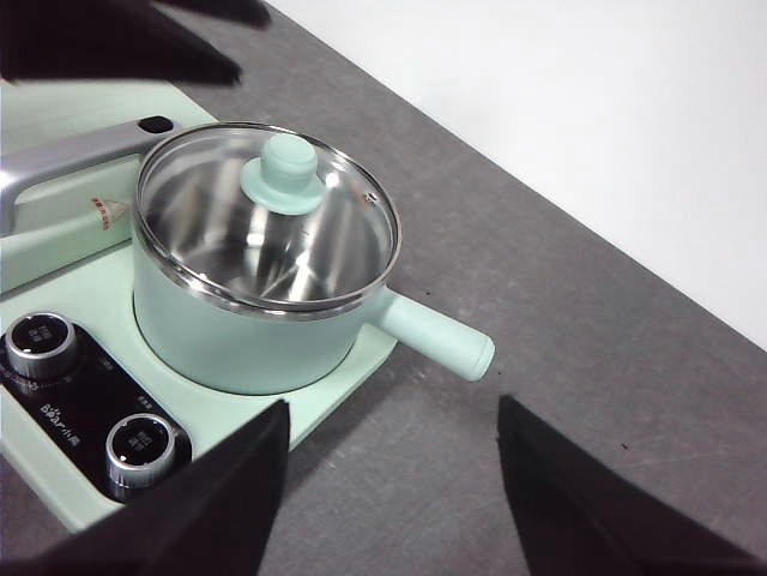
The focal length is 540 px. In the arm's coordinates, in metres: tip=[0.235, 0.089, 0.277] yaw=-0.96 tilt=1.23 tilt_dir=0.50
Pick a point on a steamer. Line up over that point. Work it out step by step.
Steamer: pixel (241, 342)
Spot straight below the gripper: below the picture
Offset right in the picture ≈ -0.044 m
Offset up in the picture ≈ 0.130 m
Picture right, in the arm's axes = (cos(yaw), sin(yaw)) = (cos(-0.96), sin(-0.96)) = (0.574, -0.819)
Picture up, in the arm's axes = (-sin(yaw), cos(yaw)) = (0.819, 0.574)
Move = offset right × picture right + offset up × picture up = -0.044 × (0.574, -0.819) + 0.130 × (0.819, 0.574) = (0.081, 0.111) m
Goal = tip + move = (0.235, 0.089) + (0.081, 0.111) = (0.316, 0.200) m
Distance to move = √(0.081² + 0.111²) = 0.137 m
Lined up before the move (within 0.02 m)? 0.137 ≥ 0.02, so no
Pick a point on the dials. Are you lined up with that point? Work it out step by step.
Dials: pixel (142, 443)
Spot straight below the gripper: below the picture
Offset right in the picture ≈ -0.081 m
Offset up in the picture ≈ 0.082 m
Picture right, in the arm's axes = (cos(yaw), sin(yaw)) = (cos(-0.96), sin(-0.96)) = (0.574, -0.819)
Picture up, in the arm's axes = (-sin(yaw), cos(yaw)) = (0.819, 0.574)
Move = offset right × picture right + offset up × picture up = -0.081 × (0.574, -0.819) + 0.082 × (0.819, 0.574) = (0.021, 0.113) m
Goal = tip + move = (0.235, 0.089) + (0.021, 0.113) = (0.256, 0.202) m
Distance to move = √(0.021² + 0.113²) = 0.115 m
Lined up (within 0.02 m)? 0.115 ≥ 0.02, so no
